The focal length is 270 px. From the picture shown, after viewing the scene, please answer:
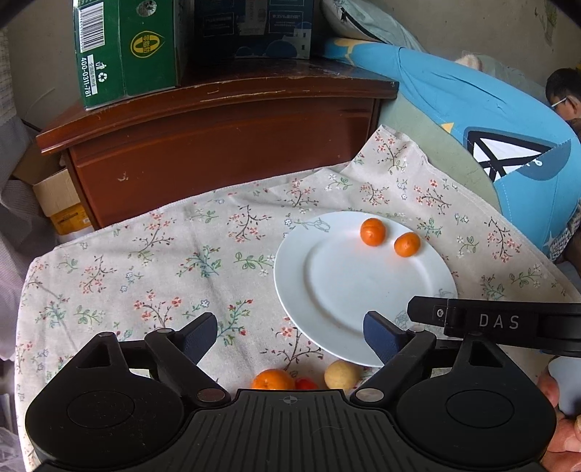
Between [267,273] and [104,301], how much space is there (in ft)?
0.622

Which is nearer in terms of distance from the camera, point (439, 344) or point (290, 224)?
point (439, 344)

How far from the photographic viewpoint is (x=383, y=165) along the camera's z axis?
0.391m

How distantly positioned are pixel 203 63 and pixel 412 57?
14.75 inches

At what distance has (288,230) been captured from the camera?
1.093ft

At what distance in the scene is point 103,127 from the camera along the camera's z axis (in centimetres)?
22.2

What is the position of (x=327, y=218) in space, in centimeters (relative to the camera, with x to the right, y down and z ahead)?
(4.4, -4.0, 33.4)

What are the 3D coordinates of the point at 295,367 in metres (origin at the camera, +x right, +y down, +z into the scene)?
(0.003, 0.102, 0.221)

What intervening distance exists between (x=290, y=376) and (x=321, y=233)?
0.175m

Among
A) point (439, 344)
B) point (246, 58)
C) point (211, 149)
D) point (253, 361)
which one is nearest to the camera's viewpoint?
point (439, 344)

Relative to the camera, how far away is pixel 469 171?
0.276 m

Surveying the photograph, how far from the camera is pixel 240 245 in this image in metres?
0.313

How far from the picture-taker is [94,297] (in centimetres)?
24.8

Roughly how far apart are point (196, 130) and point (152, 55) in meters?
0.113

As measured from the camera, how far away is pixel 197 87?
9.52 inches

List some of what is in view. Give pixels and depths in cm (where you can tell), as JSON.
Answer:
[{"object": "dark wooden cabinet", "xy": [218, 145], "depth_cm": 32.1}, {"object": "pale yellow fruit", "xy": [342, 374], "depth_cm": 19.8}, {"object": "white plate", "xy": [341, 287], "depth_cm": 27.4}, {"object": "small red fruit", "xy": [306, 383], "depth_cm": 19.8}, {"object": "person", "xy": [565, 94]}, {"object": "green carton", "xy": [124, 47], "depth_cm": 17.6}]

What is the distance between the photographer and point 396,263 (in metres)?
0.303

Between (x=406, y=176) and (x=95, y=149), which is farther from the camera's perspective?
(x=406, y=176)
